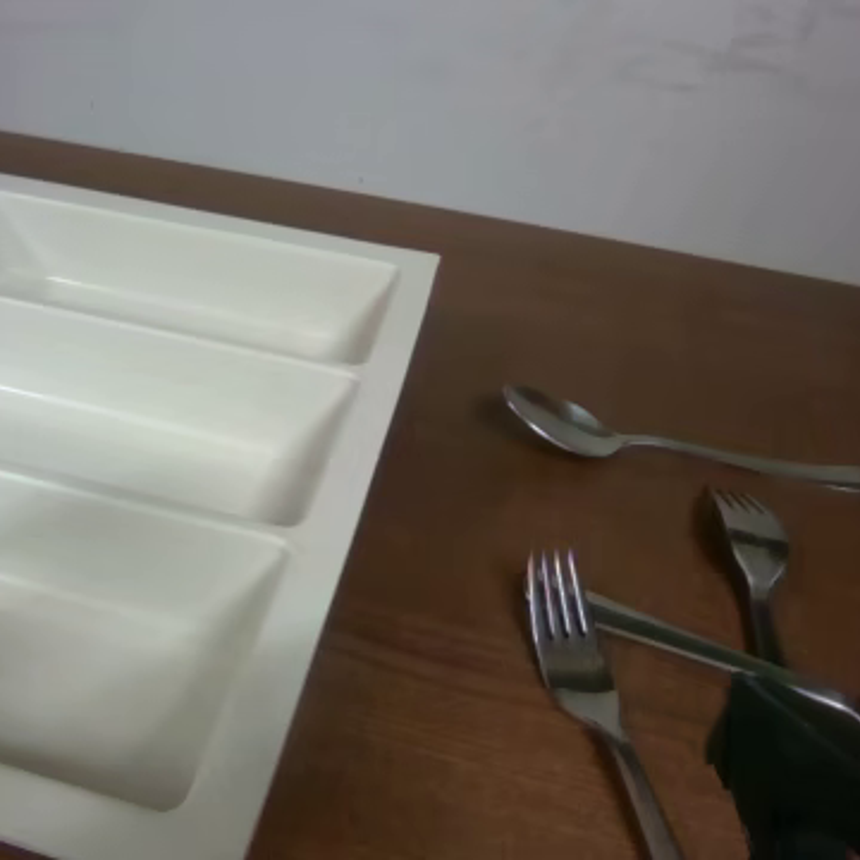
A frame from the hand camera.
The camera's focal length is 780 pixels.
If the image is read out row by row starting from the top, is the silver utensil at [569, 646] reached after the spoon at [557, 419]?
Yes.
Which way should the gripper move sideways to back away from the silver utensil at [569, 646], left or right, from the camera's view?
Left.
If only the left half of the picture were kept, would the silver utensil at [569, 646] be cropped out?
Yes.
